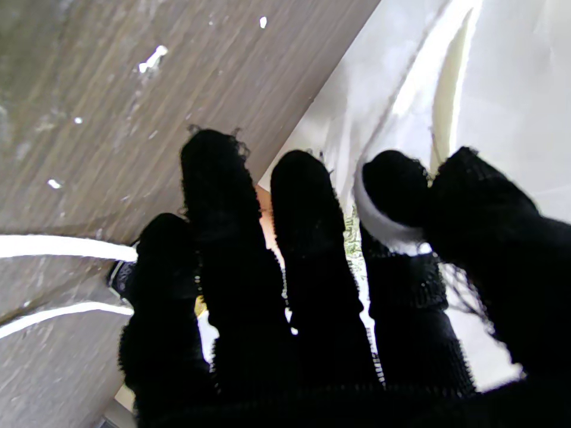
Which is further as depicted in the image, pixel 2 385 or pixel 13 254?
pixel 2 385

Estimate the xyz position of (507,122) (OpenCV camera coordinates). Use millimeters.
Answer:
(327, -135, 451)

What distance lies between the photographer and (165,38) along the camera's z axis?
131mm

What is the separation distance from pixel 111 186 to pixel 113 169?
0.48 inches

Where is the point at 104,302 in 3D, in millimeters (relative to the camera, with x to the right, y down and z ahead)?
(-132, 66, 249)

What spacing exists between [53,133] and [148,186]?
0.285 feet

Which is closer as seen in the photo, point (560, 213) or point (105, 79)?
point (105, 79)

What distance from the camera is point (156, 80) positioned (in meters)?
0.142

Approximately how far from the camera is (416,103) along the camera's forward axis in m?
0.457

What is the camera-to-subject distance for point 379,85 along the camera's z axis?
0.456m

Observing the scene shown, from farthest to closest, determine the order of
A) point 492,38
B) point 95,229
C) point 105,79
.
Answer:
point 492,38 → point 95,229 → point 105,79

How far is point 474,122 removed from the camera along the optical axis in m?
0.454

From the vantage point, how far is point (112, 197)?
0.170 metres

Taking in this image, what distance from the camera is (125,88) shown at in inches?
5.10

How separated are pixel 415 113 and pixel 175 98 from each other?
15.41 inches

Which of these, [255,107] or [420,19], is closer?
[255,107]

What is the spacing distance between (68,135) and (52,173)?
0.054 ft

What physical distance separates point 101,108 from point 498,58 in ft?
1.726

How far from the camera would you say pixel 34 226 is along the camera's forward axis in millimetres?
133

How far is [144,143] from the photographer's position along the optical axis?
0.166 metres

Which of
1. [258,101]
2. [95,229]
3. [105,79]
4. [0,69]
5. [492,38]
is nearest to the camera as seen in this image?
[0,69]

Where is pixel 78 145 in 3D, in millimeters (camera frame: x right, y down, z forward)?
(-76, -25, 128)
